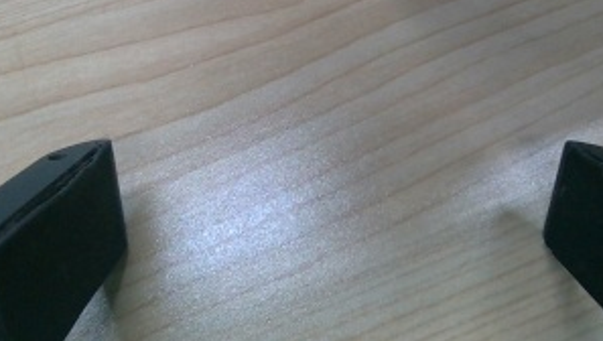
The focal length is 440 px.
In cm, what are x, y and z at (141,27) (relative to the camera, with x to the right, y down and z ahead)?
(-4.4, -3.9, 12.1)

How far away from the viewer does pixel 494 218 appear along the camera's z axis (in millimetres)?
102

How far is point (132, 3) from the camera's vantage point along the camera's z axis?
0.407 ft

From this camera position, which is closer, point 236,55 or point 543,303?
point 543,303

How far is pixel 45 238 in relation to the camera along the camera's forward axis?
0.064 m

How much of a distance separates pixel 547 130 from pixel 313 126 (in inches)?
2.34

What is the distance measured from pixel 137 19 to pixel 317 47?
0.167 ft

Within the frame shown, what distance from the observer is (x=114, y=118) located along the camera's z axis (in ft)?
0.363

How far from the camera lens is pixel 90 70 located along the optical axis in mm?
116

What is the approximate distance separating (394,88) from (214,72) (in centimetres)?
4.8

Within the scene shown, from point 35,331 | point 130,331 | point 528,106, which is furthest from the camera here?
point 528,106

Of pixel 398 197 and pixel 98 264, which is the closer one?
pixel 98 264

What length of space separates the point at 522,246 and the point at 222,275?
0.068m

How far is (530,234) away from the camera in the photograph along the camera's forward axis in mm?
100

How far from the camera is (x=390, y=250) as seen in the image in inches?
3.90

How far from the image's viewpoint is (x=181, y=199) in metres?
0.103

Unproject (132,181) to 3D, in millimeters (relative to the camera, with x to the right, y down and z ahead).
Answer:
(-40, 3, 105)

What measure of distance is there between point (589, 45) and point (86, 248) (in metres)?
0.134

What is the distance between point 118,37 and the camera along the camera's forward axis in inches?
4.71

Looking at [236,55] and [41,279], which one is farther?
[236,55]

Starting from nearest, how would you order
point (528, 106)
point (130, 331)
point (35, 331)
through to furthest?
point (35, 331) → point (130, 331) → point (528, 106)

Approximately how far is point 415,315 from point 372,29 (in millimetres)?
76

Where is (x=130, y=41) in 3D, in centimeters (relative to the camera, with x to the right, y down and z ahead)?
(-4.6, -3.5, 11.9)
